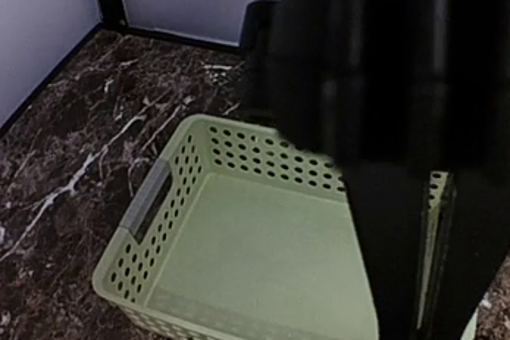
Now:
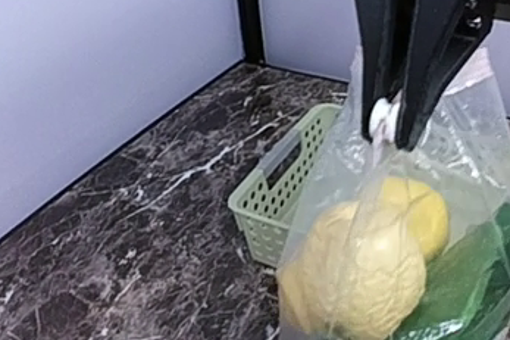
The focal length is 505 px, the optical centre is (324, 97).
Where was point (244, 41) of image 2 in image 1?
[100, 1]
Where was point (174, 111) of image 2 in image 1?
[26, 107]
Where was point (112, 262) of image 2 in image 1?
out of view
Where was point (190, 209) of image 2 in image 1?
[59, 250]
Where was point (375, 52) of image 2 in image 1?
moved
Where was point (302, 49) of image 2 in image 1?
[166, 6]
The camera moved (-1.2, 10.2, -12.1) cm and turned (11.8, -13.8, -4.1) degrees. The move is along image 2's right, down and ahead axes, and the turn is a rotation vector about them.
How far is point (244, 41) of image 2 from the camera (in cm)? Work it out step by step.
Match in image 1: (100, 1)
Lens distortion: too large to triangulate
Depth ~ 97.4 cm
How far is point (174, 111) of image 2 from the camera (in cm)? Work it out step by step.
Match in image 1: (26, 107)
Lens distortion: too large to triangulate
Depth ~ 79.4 cm
